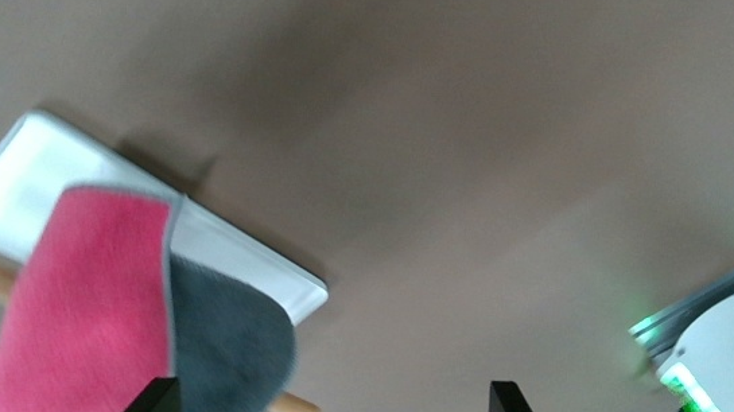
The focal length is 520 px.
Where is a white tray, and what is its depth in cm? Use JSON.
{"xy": [3, 210], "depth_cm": 34.3}
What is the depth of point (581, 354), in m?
0.547
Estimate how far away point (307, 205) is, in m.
0.381
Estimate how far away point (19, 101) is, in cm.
30.6
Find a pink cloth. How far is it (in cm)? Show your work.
Position in the image: (84, 338)
Edges: (13, 292), (168, 356)
Span in pixels = √((168 − 13)² + (356 − 292)²) = 168 px
True span ≈ 8.0 cm
Depth = focal length × true span / span in pixels = 520 × 8.0 / 168 = 24.8 cm
